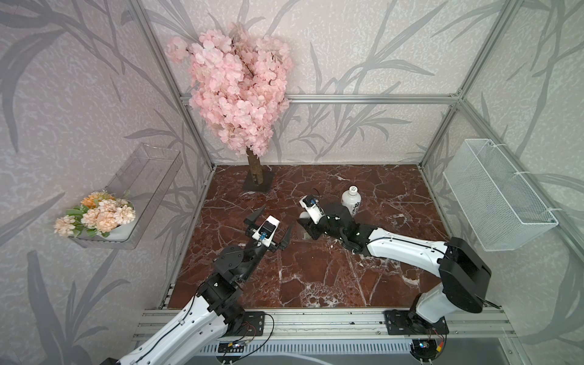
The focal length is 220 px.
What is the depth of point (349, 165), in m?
1.24
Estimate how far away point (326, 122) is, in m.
1.08
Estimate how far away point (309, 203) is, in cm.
69.1
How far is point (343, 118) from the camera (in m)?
1.06
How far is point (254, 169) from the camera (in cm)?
105.7
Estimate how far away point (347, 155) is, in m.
1.24
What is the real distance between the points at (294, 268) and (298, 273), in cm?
2.4
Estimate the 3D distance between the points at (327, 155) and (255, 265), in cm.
77.9
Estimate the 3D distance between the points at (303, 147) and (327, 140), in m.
0.13
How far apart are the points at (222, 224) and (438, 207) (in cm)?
102.3
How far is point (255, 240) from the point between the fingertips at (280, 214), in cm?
11.1
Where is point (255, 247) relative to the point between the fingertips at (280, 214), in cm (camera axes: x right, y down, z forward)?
-5.6, 7.6, -8.4
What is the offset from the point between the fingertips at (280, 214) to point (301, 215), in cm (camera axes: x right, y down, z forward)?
6.3, 1.8, 11.1
